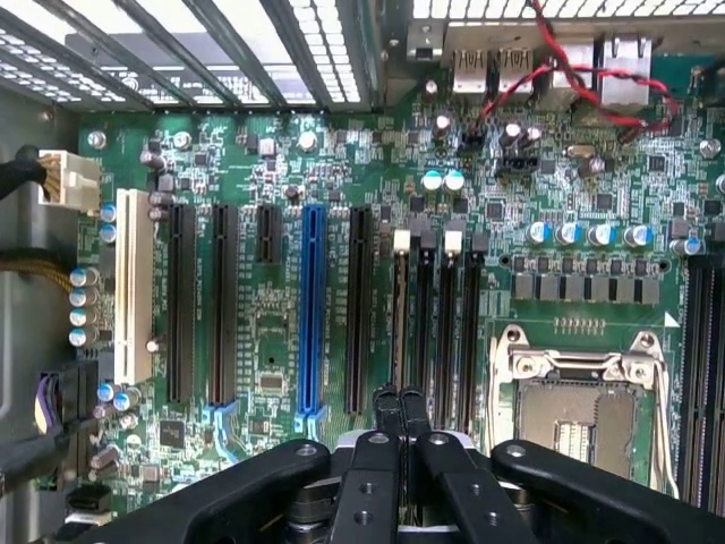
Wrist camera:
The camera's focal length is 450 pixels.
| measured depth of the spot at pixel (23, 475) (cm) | 15 |
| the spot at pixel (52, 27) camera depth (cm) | 13 |
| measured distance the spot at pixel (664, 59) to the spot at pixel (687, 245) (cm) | 7 |
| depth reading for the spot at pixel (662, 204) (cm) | 19 |
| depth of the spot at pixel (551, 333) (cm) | 19 |
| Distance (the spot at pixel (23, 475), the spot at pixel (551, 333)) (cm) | 20 |
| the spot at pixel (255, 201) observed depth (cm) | 20 |
